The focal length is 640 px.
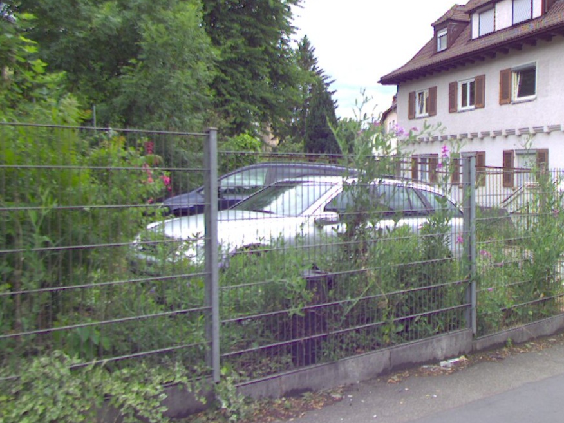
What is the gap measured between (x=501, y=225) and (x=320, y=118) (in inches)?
1325

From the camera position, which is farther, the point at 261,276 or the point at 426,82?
the point at 426,82

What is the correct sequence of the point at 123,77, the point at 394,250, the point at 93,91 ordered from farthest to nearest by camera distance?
the point at 93,91
the point at 123,77
the point at 394,250

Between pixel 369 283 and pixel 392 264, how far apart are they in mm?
249

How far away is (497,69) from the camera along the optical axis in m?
23.5

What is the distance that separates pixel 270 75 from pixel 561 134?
14709mm

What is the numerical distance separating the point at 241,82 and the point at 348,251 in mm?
23978

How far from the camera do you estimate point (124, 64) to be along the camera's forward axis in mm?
11648

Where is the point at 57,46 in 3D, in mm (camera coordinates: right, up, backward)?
(-4233, 3022, -12479)

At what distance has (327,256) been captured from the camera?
14.7 feet

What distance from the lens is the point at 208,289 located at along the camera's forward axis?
5448 mm

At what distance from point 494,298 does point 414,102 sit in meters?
24.9

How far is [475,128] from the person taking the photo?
25.0 m

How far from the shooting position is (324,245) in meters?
4.35

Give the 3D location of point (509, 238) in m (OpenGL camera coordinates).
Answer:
(2.09, -0.24, -5.71)

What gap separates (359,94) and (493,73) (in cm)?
2102

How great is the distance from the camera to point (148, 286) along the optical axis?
17.2 ft

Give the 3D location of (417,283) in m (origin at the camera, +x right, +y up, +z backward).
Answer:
(1.13, -0.58, -5.24)

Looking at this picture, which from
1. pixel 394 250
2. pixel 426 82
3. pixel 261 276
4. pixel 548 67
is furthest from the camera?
pixel 426 82

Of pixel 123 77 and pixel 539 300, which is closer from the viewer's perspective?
pixel 539 300

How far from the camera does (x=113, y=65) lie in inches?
522

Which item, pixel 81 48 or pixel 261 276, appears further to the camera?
pixel 81 48

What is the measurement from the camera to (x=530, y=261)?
5971 millimetres
